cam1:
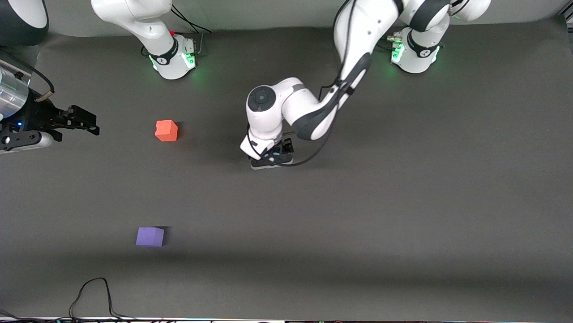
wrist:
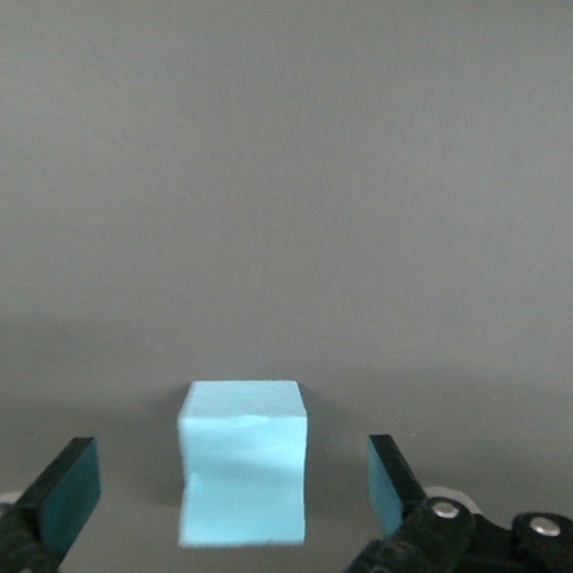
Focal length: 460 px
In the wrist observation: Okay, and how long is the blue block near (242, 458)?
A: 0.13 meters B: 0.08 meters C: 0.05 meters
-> B
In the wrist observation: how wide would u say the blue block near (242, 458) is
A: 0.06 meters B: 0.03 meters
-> A
